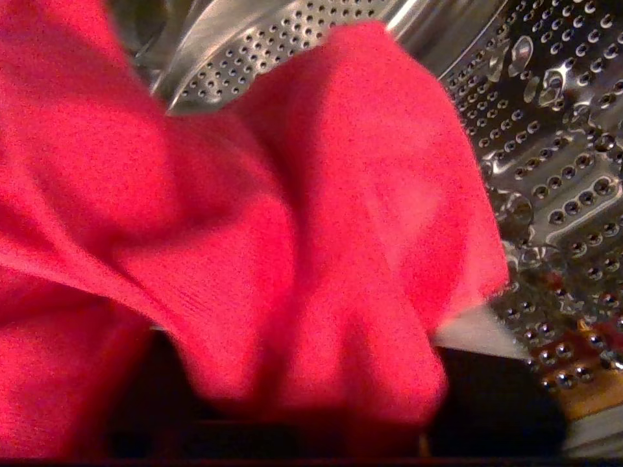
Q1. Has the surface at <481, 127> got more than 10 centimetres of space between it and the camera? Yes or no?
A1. yes

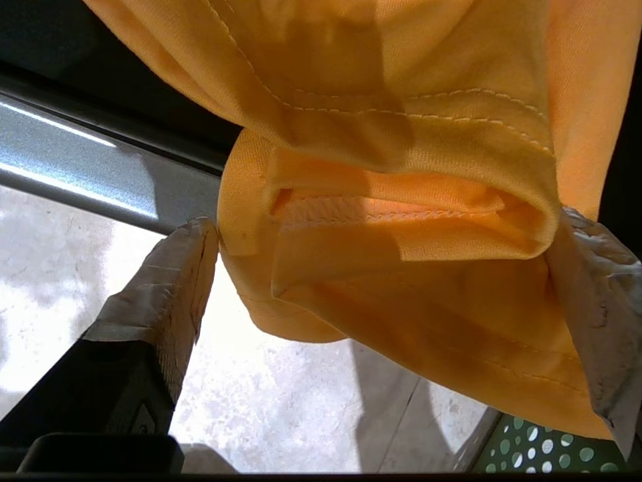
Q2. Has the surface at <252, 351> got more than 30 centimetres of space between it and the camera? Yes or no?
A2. yes

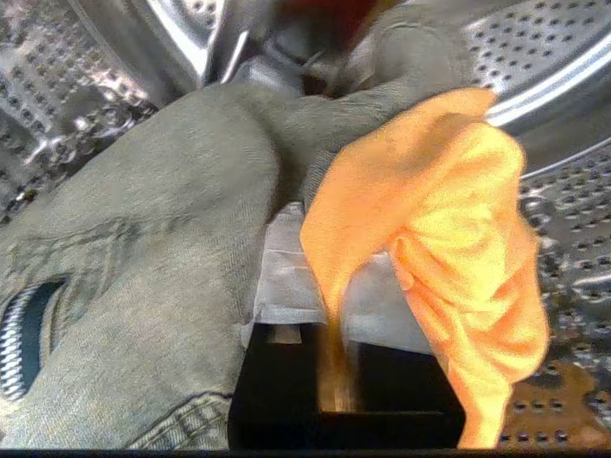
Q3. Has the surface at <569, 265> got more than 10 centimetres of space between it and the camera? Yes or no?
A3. yes

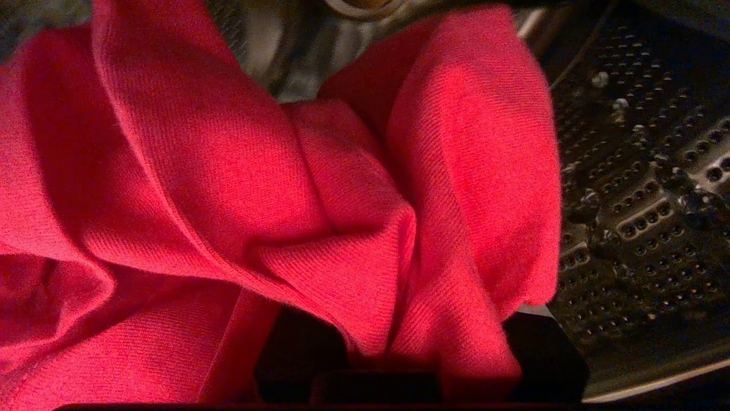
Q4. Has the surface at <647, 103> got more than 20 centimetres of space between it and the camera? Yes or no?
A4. yes

